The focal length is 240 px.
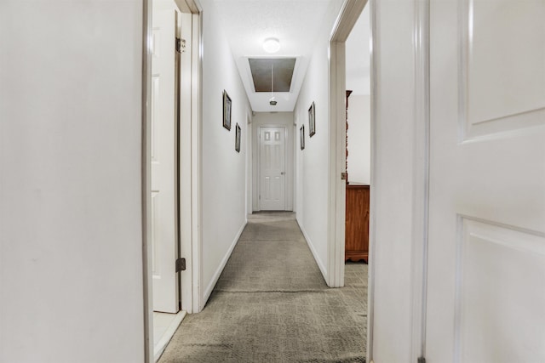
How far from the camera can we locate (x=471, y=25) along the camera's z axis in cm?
57

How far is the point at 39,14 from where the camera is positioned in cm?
52

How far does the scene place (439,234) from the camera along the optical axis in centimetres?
70

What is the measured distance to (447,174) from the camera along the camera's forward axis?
2.17 ft

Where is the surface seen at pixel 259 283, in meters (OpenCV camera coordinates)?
(-0.11, 0.86, 2.03)

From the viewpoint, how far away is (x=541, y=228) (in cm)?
44

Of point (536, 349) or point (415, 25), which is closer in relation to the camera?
point (536, 349)

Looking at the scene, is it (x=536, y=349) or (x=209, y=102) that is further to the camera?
(x=209, y=102)

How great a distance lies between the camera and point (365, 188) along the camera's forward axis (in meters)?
2.46

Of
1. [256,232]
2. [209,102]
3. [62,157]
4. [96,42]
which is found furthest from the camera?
[256,232]

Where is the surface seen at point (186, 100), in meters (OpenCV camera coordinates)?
(-0.56, -0.53, 1.57)

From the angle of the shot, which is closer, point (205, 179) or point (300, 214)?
point (205, 179)

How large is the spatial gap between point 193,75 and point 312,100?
1.70 meters

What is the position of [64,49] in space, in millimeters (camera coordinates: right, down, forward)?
(-500, -317, 580)

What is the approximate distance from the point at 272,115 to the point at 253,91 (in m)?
1.57

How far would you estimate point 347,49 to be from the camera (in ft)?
9.40

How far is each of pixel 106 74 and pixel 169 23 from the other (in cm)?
109

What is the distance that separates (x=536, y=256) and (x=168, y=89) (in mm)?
1760

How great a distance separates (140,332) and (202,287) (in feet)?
2.38

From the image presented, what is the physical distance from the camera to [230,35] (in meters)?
2.51

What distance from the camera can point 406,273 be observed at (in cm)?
84

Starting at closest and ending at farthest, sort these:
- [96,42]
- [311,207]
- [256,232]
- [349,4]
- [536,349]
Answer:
[536,349] < [96,42] < [349,4] < [311,207] < [256,232]

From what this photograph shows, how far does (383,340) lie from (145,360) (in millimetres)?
975
